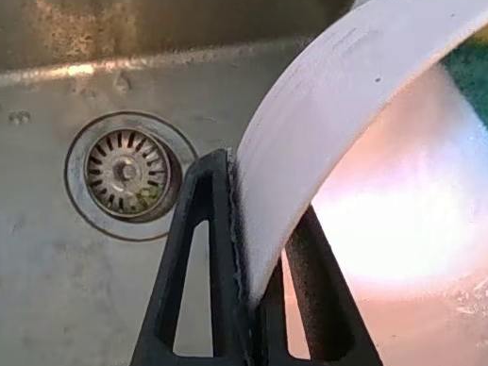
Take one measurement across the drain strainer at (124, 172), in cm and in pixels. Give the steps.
Actual size ≈ 11.2 cm
Edges: (103, 230), (147, 114)
Size in pixels = √((147 - 103)² + (230 - 114)²) = 124 px
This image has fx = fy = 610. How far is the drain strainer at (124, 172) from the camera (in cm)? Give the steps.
Distance = focal length × actual size / size in pixels = 610 × 11.2 / 124 = 55.1 cm
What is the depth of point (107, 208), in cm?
51.8
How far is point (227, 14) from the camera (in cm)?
52.7
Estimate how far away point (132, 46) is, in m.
0.534
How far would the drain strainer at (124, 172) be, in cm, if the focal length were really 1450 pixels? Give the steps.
Distance = focal length × actual size / size in pixels = 1450 × 11.2 / 124 = 131.0 cm
